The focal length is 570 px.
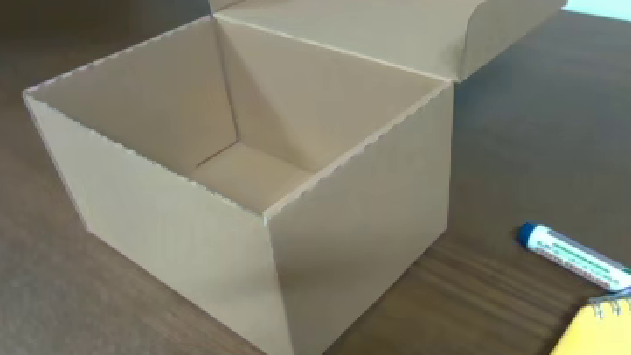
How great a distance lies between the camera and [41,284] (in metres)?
0.353

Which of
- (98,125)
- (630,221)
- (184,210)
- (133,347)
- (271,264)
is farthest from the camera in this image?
(98,125)

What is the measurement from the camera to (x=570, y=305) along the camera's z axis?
0.286 meters

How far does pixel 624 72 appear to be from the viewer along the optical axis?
47.7cm

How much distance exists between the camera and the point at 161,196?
0.269 m

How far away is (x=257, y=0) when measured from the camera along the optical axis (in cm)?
41.1

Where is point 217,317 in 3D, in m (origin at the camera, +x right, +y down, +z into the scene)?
(-0.052, 0.075, 0.305)

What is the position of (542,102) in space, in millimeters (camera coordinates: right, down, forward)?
(186, -61, 452)

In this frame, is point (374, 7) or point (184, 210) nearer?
point (184, 210)

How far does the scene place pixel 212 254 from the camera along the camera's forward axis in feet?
0.868

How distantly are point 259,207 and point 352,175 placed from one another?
0.152 m

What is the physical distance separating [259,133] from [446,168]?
0.540 ft

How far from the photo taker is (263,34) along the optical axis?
1.218 ft

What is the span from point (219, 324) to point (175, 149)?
0.494 feet

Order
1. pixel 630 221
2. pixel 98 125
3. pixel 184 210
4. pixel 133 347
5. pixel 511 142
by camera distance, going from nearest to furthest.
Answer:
pixel 184 210 < pixel 133 347 < pixel 630 221 < pixel 98 125 < pixel 511 142

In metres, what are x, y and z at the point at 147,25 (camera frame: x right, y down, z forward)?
(-0.192, -0.175, 0.685)

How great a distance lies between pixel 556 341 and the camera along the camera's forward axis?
26.9cm

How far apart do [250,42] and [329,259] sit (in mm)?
186

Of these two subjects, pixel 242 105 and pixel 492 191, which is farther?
pixel 242 105

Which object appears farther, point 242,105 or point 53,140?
point 242,105

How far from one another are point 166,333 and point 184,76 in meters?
0.174

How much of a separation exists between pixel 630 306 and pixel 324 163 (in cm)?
21.3

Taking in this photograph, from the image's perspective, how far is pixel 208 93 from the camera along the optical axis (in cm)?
41.5
